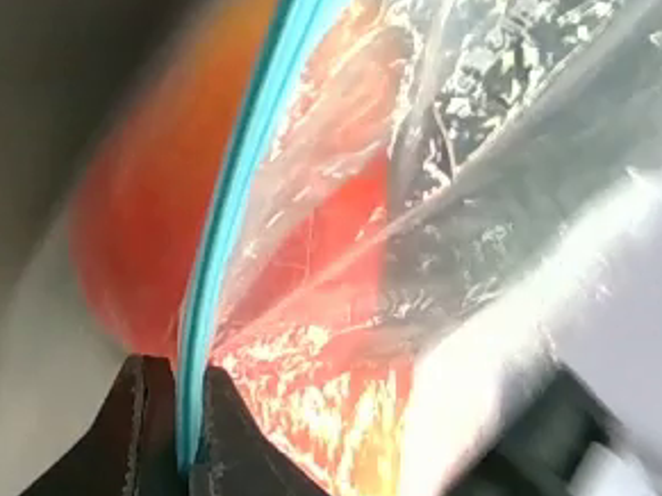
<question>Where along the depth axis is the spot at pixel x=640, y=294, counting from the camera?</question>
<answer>about 75.0 centimetres</answer>
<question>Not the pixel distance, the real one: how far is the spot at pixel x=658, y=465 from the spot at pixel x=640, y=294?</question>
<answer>about 17.9 centimetres</answer>
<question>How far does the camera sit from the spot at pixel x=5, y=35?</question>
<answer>about 20.2 centimetres</answer>
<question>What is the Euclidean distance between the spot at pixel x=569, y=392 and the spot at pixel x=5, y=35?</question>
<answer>about 34.7 centimetres</answer>
